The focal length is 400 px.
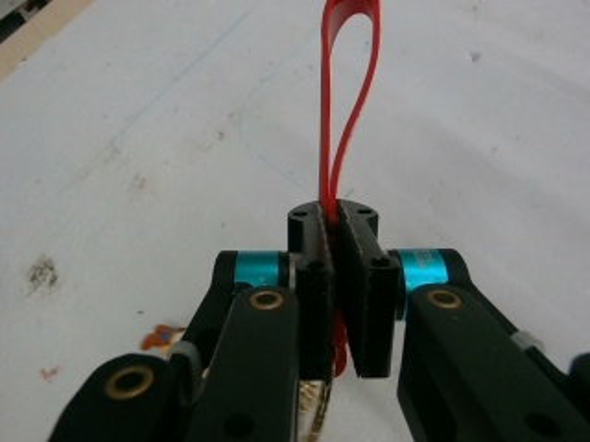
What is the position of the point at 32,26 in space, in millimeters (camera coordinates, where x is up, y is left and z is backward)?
(175, 236, -352)

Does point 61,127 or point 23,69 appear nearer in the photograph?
point 61,127

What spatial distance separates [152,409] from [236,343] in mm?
15

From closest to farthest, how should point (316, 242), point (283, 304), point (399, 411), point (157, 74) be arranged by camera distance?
point (283, 304) < point (316, 242) < point (399, 411) < point (157, 74)

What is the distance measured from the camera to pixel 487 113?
0.640 feet

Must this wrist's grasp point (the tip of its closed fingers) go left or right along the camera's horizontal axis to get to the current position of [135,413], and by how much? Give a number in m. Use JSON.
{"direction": "left", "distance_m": 0.027}

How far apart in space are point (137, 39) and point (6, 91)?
11.1cm

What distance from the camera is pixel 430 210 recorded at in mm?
181

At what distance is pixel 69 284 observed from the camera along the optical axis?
0.211 meters

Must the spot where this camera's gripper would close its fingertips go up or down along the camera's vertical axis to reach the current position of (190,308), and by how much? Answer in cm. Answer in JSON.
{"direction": "down", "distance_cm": 3.5}

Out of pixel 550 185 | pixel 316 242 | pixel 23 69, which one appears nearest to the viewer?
pixel 316 242

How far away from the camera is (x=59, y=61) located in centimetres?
29.6

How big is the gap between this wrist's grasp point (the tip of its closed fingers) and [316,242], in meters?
0.020

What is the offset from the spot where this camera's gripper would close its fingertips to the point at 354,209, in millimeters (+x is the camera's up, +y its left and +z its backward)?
(10, -10, -1)

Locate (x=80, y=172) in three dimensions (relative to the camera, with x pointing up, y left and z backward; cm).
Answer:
(3.0, 13.3, -24.4)

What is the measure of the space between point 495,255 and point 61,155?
255mm

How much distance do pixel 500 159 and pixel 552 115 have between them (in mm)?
33

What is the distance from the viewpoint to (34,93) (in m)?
0.287

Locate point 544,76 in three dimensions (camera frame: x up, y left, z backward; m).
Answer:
(0.071, -0.122, -0.196)

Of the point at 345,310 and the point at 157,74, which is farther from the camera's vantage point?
the point at 157,74

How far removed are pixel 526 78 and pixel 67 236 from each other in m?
0.258

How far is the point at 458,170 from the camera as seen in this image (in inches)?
7.34

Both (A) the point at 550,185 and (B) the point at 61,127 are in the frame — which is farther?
(B) the point at 61,127

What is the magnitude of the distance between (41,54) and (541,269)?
14.19 inches

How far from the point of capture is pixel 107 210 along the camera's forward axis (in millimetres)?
226

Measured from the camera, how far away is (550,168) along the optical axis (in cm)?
17.7

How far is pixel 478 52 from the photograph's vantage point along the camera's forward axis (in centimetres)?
21.1
